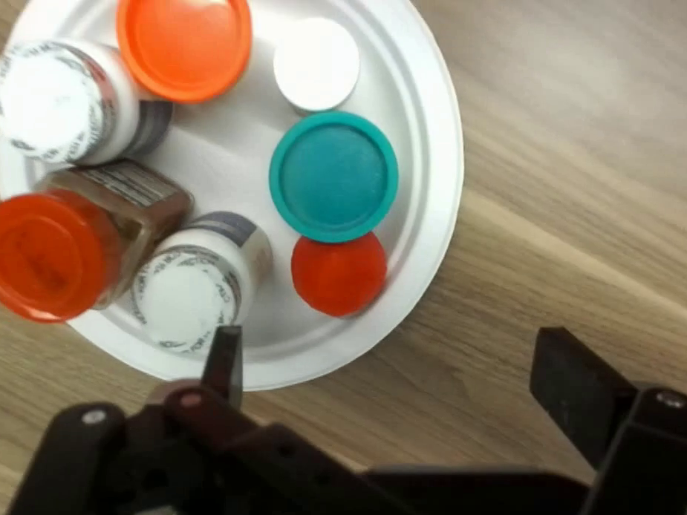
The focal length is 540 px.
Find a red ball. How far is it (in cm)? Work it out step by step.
Location: (338, 277)
Edges: (293, 279), (386, 272)
Apparent size = sqrt((386 - 293)^2 + (279 - 272)^2) = 93 px
Actual size: about 4.2 cm
Depth = focal length * actual size / apparent size = 540 * 4.2 / 93 = 24.4 cm
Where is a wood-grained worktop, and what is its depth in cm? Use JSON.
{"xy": [581, 192], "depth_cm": 26.1}
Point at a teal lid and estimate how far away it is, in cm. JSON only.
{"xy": [333, 177], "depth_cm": 22.0}
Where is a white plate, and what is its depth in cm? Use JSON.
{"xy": [437, 171], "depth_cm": 24.8}
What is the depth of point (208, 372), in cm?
12.7
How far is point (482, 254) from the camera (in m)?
0.27
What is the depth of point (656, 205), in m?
0.26
